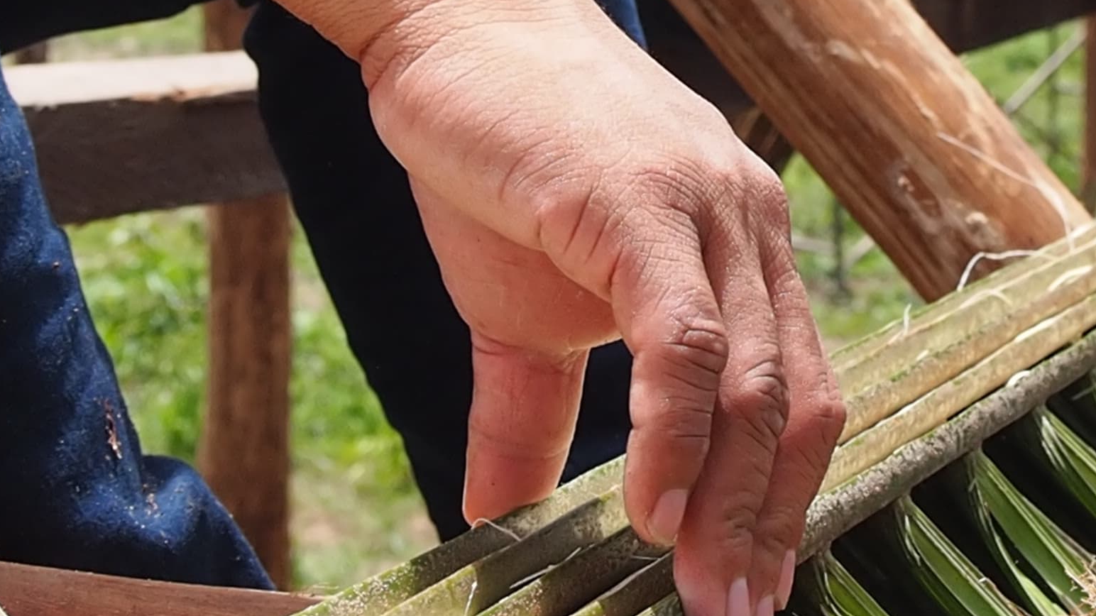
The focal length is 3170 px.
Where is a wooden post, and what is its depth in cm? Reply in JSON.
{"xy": [250, 350], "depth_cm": 201.1}
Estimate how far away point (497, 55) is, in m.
1.009
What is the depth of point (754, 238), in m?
1.016
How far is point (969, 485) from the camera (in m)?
1.086
